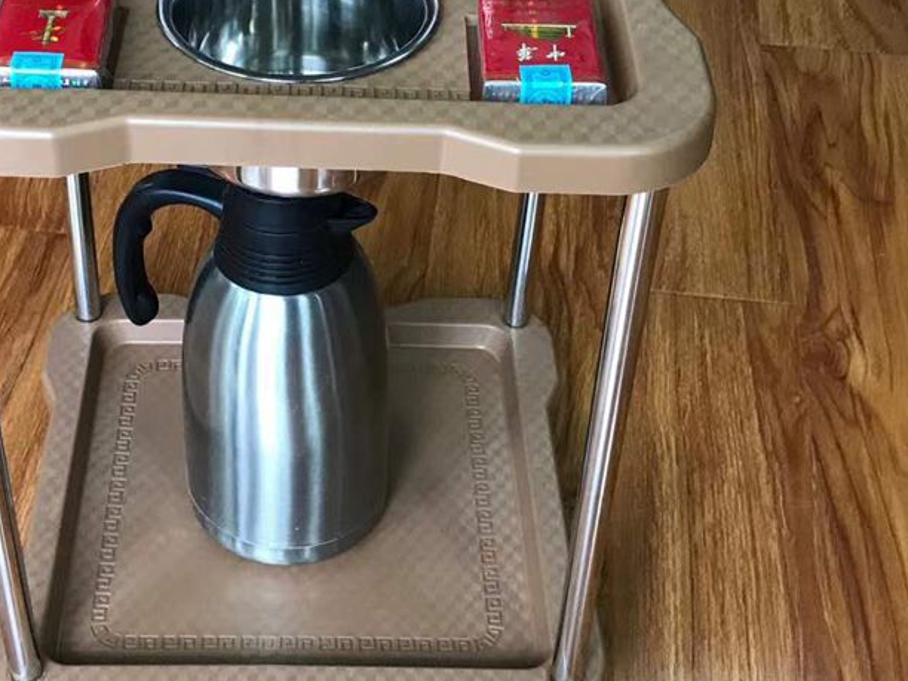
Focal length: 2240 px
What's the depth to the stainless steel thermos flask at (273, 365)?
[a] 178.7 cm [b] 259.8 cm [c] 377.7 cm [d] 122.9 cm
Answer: d
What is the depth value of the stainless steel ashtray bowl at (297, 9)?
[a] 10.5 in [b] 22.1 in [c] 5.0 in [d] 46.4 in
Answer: d
